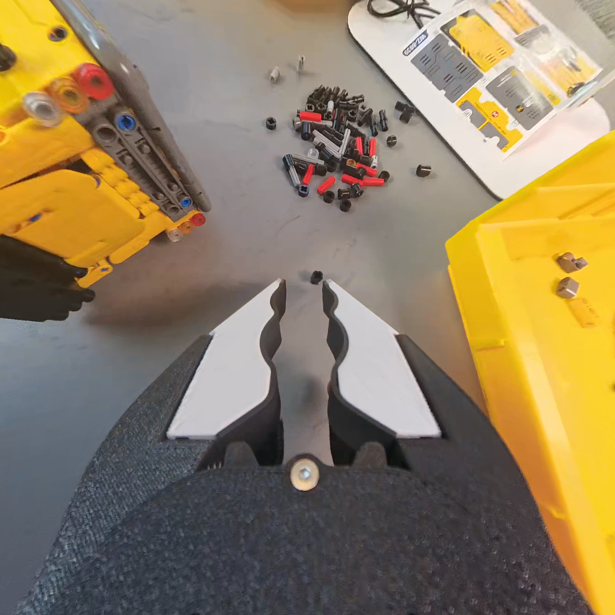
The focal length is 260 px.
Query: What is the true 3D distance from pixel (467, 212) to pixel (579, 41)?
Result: 26.1 centimetres.
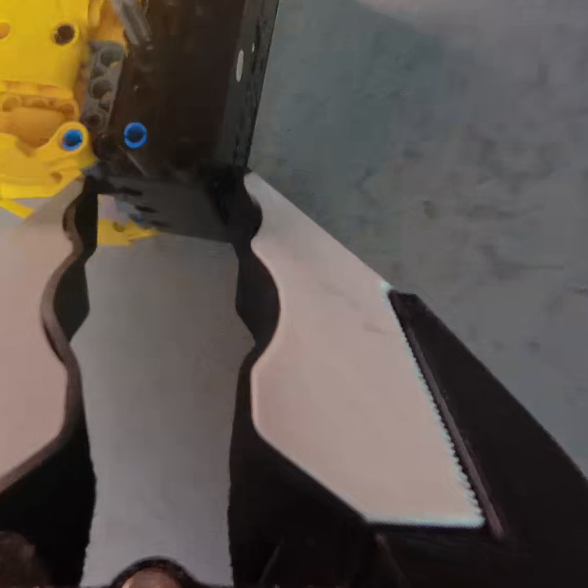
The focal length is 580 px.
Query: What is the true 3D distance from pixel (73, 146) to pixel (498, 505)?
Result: 9.7 centimetres.
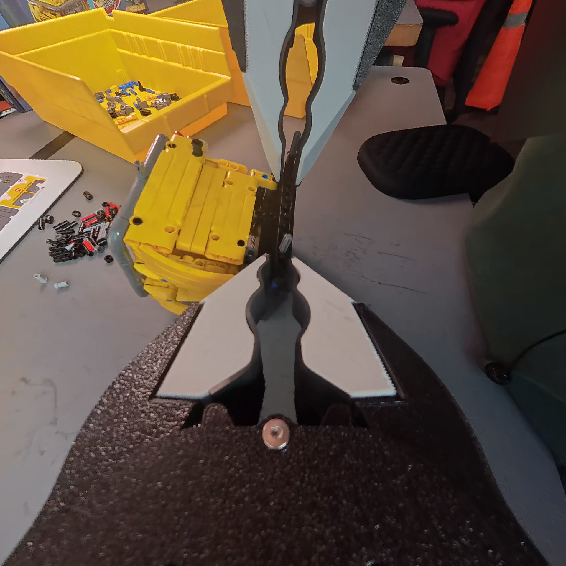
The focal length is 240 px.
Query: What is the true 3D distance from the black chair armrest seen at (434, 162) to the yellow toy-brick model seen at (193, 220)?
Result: 30.0 centimetres.
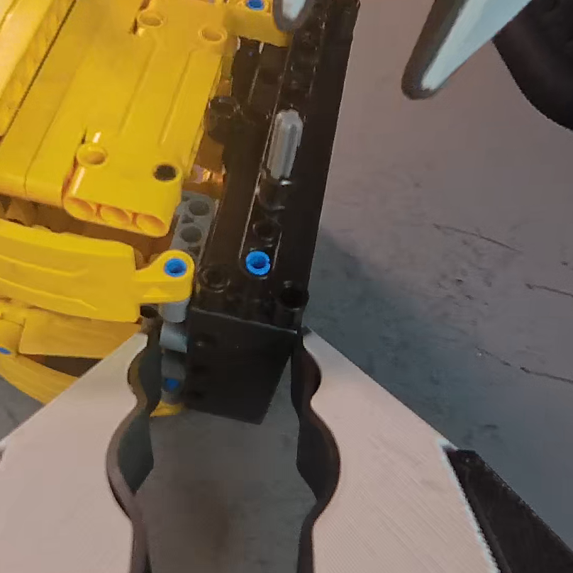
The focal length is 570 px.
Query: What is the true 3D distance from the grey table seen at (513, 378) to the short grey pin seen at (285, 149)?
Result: 11.9 centimetres.
